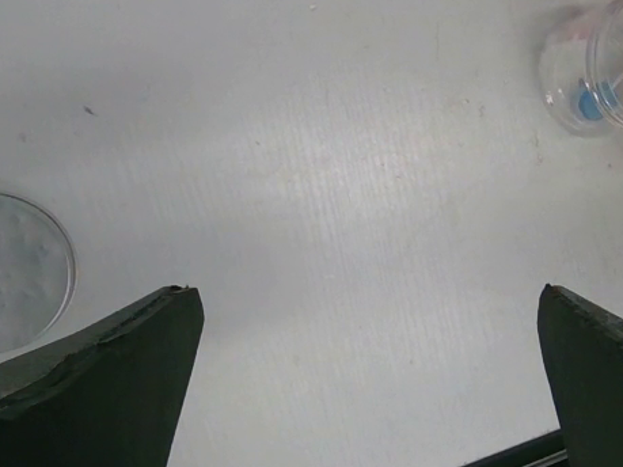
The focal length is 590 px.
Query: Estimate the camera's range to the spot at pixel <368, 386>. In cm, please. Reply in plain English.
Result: The depth of the spot at pixel <368, 386> is 37.2 centimetres.
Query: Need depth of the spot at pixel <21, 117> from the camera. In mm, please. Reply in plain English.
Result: Looking through the camera, the spot at pixel <21, 117> is about 322 millimetres away.
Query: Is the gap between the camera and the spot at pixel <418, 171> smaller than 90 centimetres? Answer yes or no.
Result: yes
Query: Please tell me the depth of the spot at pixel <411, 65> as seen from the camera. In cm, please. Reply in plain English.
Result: The spot at pixel <411, 65> is at a depth of 35.4 centimetres.
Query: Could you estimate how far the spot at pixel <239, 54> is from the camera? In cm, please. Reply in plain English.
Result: The range from the camera to the spot at pixel <239, 54> is 33.6 centimetres.
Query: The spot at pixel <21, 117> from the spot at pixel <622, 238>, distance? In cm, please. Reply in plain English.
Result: As the crow flies, the spot at pixel <21, 117> to the spot at pixel <622, 238> is 38.0 centimetres.
